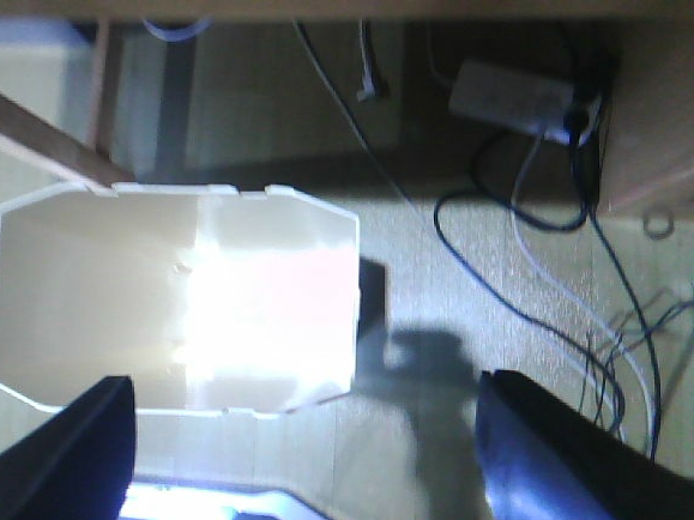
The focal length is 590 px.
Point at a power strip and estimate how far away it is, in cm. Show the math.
Pixel: (524, 102)
Endpoints: (455, 83), (566, 113)
Apparent size = sqrt((566 - 455)**2 + (113 - 83)**2) = 115 px
Physical size ~ 17.9 cm
Distance = focal length * physical size / apparent size = 590 * 17.9 / 115 = 91.8 cm
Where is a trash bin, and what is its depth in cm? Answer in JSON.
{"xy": [212, 294], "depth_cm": 82.2}
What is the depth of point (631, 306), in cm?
93.8
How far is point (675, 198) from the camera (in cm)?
76.6
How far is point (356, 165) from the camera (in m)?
0.986
